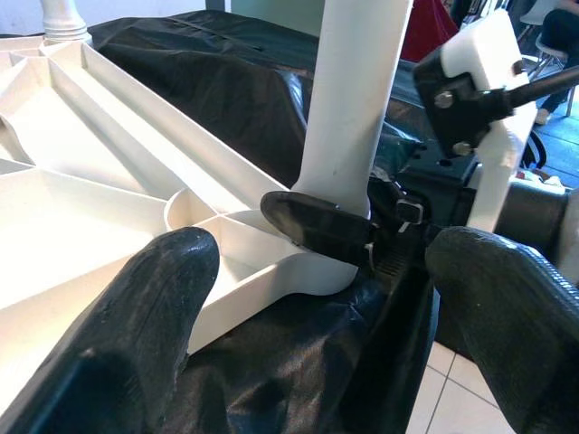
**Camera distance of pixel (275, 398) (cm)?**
Approximately 16.3 cm.

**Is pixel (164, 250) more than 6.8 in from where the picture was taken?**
no

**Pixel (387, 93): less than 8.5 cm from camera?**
no

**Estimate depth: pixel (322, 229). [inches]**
Depth: 7.5 in.

